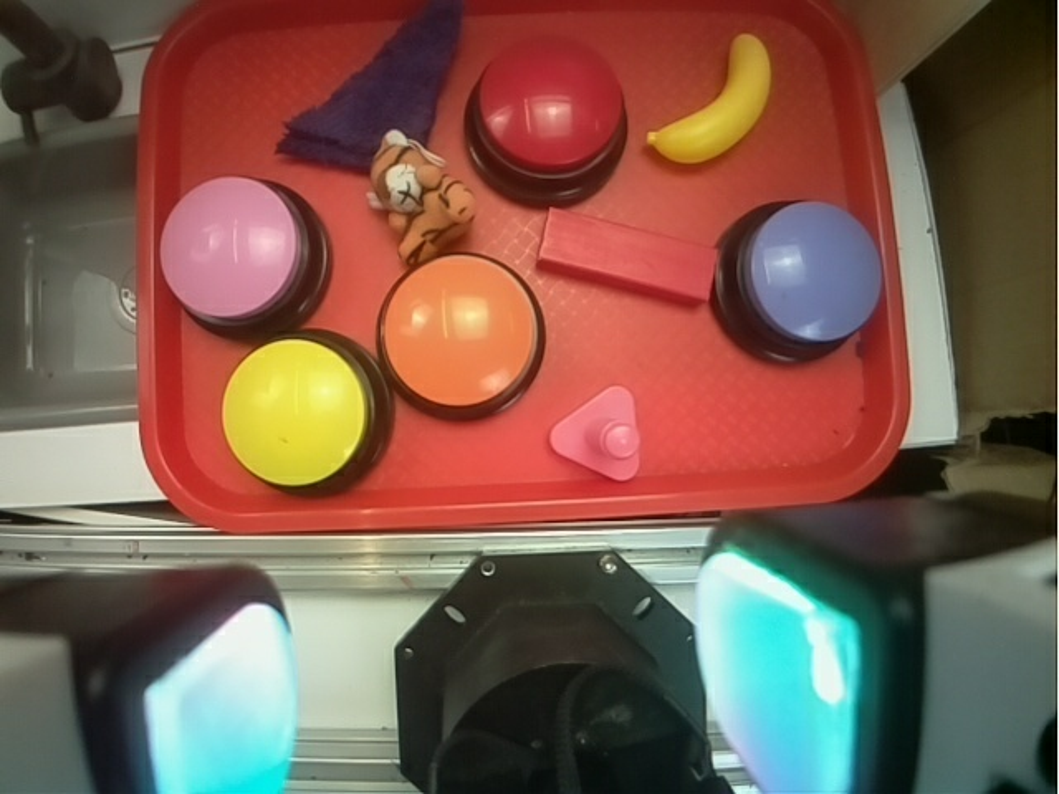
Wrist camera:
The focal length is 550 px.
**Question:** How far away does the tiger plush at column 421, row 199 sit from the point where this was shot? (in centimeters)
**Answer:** Roughly 27.2 centimeters.

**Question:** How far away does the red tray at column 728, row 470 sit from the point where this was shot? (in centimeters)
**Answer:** Roughly 29.7 centimeters.

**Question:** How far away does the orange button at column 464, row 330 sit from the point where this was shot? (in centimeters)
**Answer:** Roughly 26.5 centimeters.

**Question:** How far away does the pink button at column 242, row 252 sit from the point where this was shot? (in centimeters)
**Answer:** Roughly 26.9 centimeters.

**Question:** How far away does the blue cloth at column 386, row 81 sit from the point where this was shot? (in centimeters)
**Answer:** Roughly 28.9 centimeters.

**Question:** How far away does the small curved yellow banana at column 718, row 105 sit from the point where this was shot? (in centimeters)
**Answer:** Roughly 28.4 centimeters.

